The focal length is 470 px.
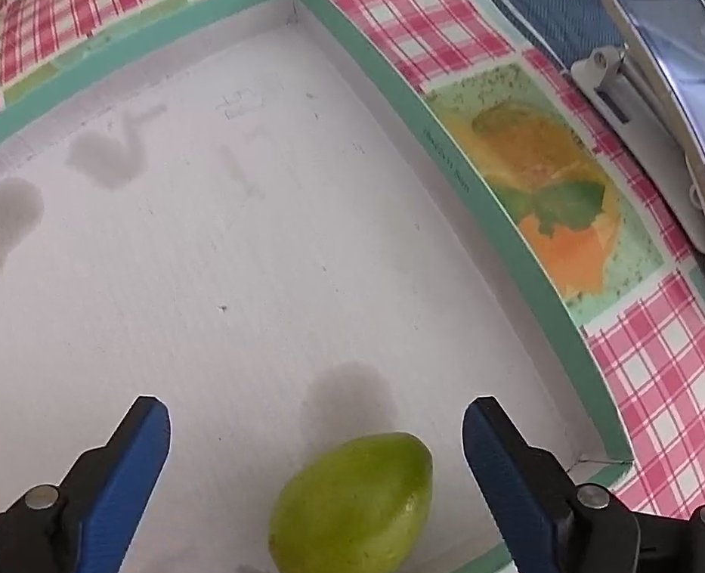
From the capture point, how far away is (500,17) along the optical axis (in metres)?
0.199

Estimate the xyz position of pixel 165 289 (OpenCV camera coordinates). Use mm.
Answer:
(-65, 1, 153)

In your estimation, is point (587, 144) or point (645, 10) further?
point (587, 144)

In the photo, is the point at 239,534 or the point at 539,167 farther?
the point at 539,167

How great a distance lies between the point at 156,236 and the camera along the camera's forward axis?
0.159m

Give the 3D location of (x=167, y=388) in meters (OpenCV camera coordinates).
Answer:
(-0.061, 0.034, 0.143)

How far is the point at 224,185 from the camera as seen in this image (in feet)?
0.543

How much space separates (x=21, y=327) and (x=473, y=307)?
171 millimetres

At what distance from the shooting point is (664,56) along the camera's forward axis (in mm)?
136

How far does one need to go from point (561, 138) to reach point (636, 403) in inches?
4.39

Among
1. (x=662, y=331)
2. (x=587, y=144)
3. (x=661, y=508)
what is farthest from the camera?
(x=587, y=144)

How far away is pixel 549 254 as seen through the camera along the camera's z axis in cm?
16.2

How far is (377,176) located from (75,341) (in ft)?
0.418

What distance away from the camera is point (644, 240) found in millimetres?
164

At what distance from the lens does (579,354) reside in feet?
0.406

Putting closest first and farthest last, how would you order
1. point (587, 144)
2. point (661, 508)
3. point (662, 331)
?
point (661, 508)
point (662, 331)
point (587, 144)

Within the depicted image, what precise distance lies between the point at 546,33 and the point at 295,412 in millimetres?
212

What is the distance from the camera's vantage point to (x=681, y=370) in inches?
5.76

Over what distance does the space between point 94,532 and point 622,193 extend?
208 mm

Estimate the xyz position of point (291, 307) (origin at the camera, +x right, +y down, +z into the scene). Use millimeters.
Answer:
(-20, 7, 152)

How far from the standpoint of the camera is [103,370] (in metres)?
0.144

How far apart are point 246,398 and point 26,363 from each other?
91 millimetres

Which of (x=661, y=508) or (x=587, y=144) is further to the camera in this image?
(x=587, y=144)
